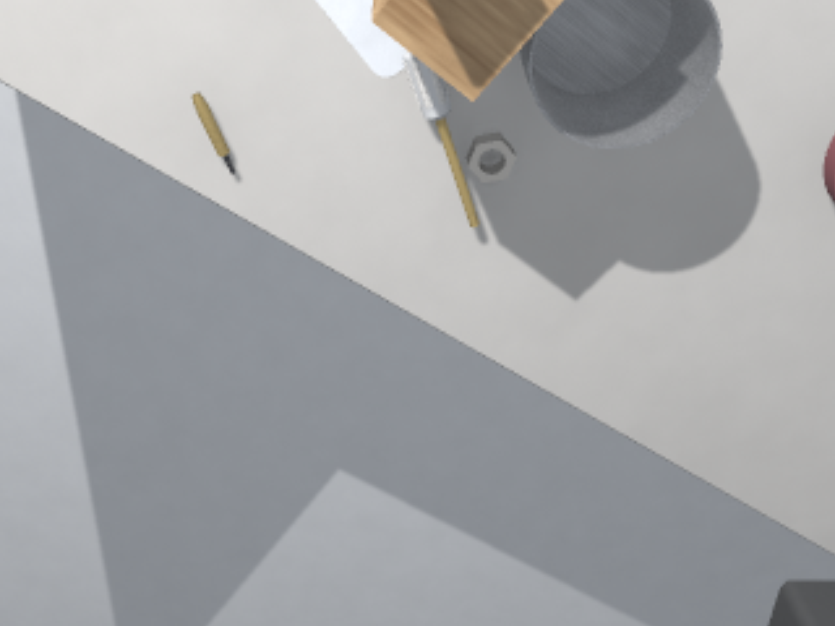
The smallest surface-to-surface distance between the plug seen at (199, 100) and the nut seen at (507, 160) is 14.3 centimetres.
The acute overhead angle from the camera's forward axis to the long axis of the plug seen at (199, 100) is 16°.
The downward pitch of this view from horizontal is 58°.
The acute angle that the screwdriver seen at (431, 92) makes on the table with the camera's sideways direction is 72°.
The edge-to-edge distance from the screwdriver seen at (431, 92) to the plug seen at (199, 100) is 11.9 centimetres.
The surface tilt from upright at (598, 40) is 90°.
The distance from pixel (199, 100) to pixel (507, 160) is 18.8 centimetres.
